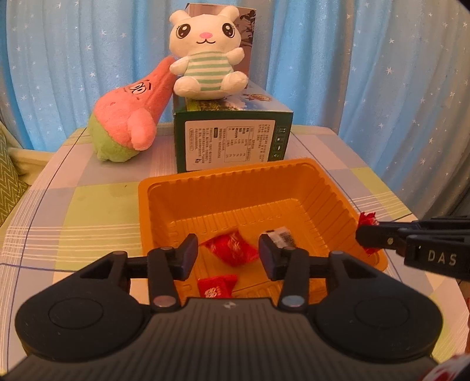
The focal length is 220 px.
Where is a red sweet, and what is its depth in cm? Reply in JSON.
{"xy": [231, 248], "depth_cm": 24.5}
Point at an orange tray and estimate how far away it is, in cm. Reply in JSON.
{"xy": [255, 199], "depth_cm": 33.9}
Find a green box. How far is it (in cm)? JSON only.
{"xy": [245, 127], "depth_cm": 35.5}
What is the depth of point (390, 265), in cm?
27.5
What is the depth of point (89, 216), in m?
0.298
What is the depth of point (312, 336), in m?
0.044
